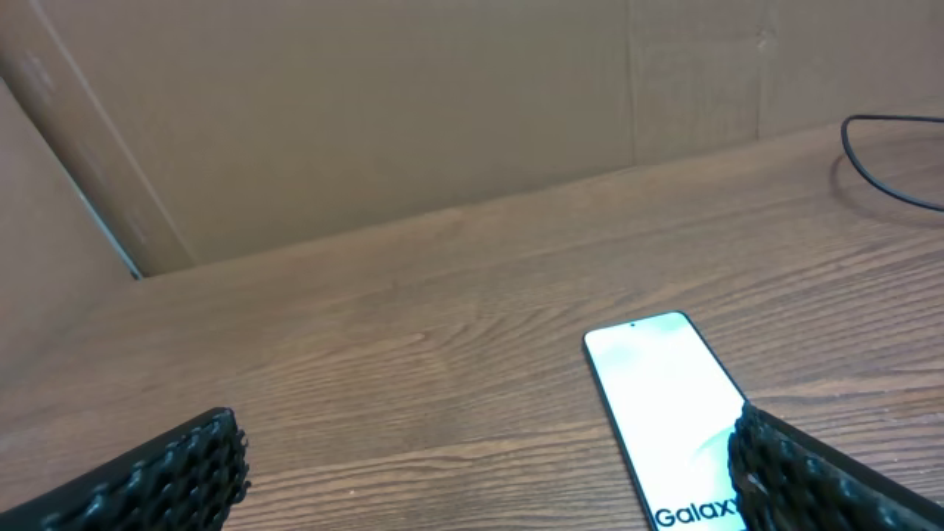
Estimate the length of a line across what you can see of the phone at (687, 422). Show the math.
Physical size ≈ 7.3 cm
Opposite edges: (622, 446), (742, 403)
Size in pixels = √((742 - 622)² + (446 - 403)²) = 127 px
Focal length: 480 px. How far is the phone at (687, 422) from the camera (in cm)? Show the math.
Distance from the camera = focal length · physical size / size in pixels = 480 · 7.3 / 127 = 27.6 cm
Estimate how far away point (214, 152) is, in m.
0.642
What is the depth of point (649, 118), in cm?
57.6
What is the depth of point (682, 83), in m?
0.554
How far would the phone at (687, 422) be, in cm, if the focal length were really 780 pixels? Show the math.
Distance from the camera = focal length · physical size / size in pixels = 780 · 7.3 / 127 = 44.8 cm
